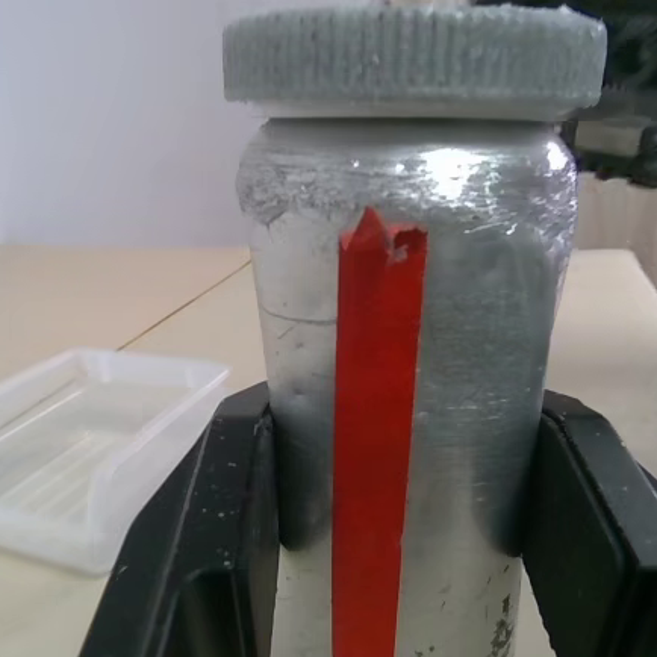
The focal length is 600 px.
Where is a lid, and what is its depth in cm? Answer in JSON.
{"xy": [417, 56], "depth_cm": 5.9}
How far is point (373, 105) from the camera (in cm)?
6.2
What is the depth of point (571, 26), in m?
0.062
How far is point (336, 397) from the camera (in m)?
0.068
